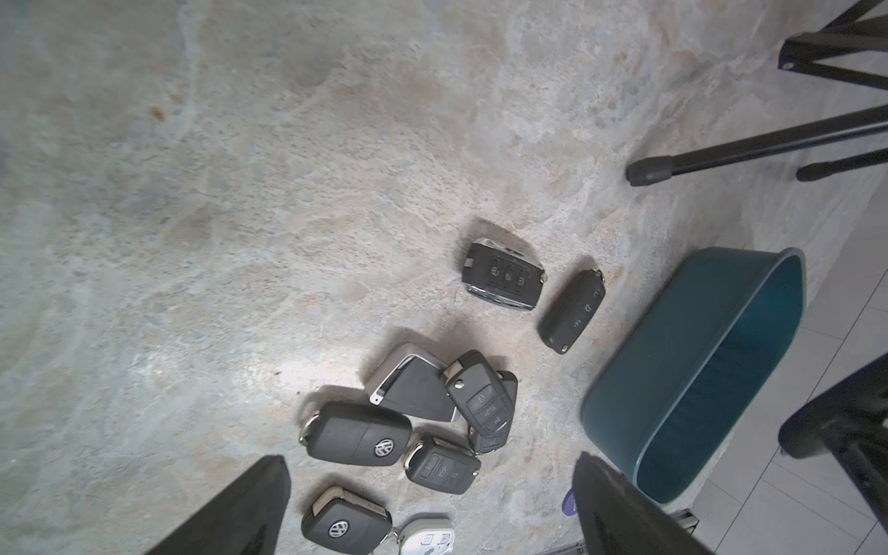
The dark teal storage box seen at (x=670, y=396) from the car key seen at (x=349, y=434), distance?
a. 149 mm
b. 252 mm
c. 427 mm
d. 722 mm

b

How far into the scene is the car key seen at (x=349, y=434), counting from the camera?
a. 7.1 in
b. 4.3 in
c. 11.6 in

a

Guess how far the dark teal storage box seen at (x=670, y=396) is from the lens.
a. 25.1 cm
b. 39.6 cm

a

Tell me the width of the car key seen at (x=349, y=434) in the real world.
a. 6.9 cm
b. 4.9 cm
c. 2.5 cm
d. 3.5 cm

d

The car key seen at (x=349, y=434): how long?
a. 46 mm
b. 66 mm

b

